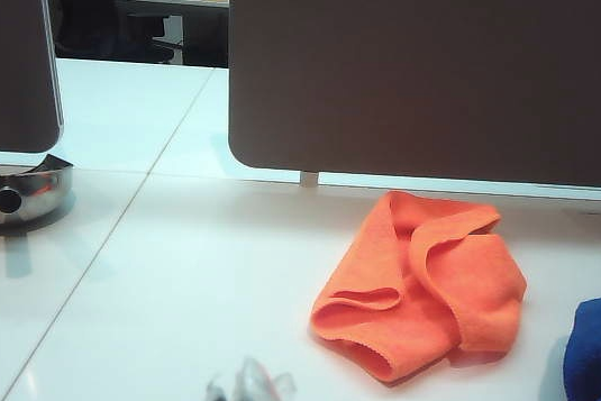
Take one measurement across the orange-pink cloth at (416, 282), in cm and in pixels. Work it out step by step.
True size ≈ 16.3 cm
Endpoints: (351, 242), (513, 342)
Size in pixels = √((513 - 351)² + (342 - 242)²) = 190 px
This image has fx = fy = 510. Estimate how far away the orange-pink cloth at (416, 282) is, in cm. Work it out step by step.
Depth = focal length × true size / size in pixels = 510 × 16.3 / 190 = 43.8 cm
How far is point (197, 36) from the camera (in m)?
3.588
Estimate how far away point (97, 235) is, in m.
0.498
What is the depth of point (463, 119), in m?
0.595
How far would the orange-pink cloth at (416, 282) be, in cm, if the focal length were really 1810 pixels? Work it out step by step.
Depth = focal length × true size / size in pixels = 1810 × 16.3 / 190 = 155.3 cm
